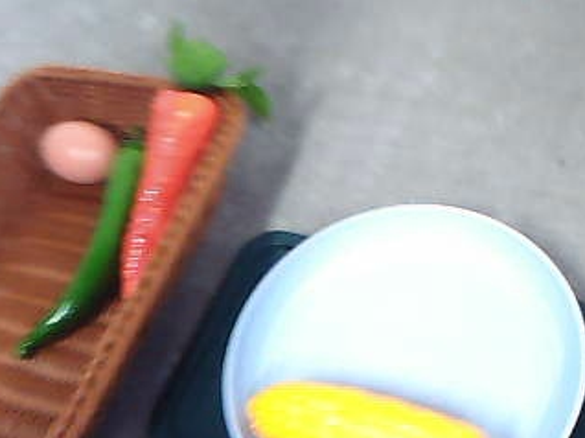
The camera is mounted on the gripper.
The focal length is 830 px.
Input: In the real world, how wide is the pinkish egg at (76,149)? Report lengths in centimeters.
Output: 5.0 cm
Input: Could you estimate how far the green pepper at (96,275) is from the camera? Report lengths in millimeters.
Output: 514 mm
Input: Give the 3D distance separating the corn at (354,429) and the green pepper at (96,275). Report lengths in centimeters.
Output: 20.7 cm
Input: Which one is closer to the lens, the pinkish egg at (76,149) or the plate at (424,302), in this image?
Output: The plate
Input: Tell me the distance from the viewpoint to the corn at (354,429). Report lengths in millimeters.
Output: 409 mm
